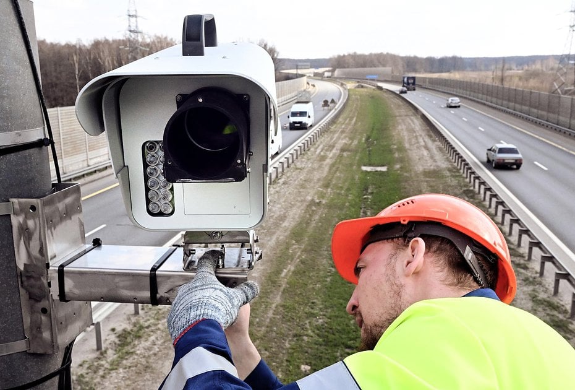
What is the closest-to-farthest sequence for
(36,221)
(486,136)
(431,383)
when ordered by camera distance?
(431,383), (36,221), (486,136)

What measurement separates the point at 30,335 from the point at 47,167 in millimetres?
644

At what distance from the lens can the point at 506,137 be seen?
129 ft

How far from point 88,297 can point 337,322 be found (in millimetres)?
8625

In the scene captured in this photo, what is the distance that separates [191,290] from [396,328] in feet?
2.61

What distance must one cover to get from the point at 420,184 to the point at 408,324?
73.0 ft

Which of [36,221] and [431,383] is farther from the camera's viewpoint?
[36,221]

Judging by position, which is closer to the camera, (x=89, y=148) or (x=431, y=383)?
(x=431, y=383)

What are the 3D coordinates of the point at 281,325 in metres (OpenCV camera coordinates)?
(-0.11, 2.50, 10.15)

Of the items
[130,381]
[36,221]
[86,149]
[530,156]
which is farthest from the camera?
[530,156]

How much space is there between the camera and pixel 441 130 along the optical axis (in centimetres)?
4069

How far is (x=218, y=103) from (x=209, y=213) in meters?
0.50

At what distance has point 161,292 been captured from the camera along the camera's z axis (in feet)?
6.89

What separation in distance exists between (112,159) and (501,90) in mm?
64408

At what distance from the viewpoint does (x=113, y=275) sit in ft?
6.77

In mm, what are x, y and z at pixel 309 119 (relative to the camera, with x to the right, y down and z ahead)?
(1846, -6318, 44375)

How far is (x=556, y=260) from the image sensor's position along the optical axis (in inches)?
476

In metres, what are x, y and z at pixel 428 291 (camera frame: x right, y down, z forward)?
(0.57, 0.39, 2.12)

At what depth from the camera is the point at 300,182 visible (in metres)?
23.4

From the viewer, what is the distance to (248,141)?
210cm

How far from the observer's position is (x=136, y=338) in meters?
9.29

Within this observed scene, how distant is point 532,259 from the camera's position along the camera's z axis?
45.2 feet

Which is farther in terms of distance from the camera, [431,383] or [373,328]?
[373,328]
